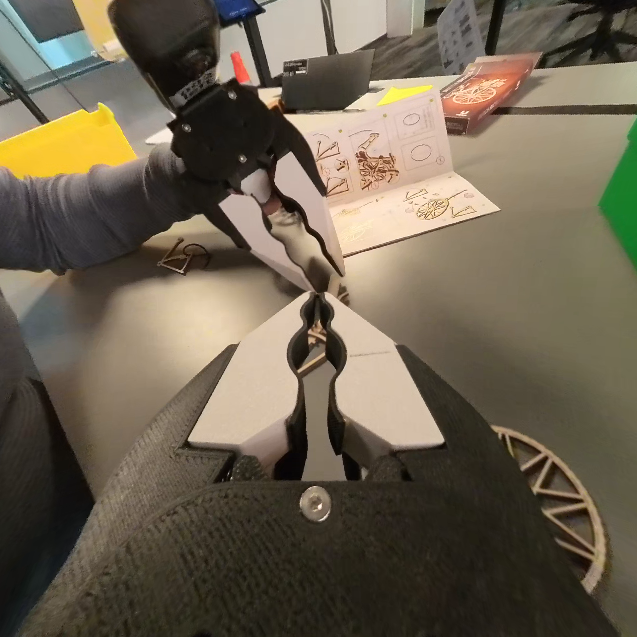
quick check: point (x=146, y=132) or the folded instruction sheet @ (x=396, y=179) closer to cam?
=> folded instruction sheet @ (x=396, y=179)
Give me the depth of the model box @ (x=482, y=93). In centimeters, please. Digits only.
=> 36.8
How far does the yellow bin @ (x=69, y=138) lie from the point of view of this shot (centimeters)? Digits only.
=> 40.9
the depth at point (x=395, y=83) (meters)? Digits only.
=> 0.544
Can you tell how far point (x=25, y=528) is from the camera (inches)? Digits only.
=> 6.9
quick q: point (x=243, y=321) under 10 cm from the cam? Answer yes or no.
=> no
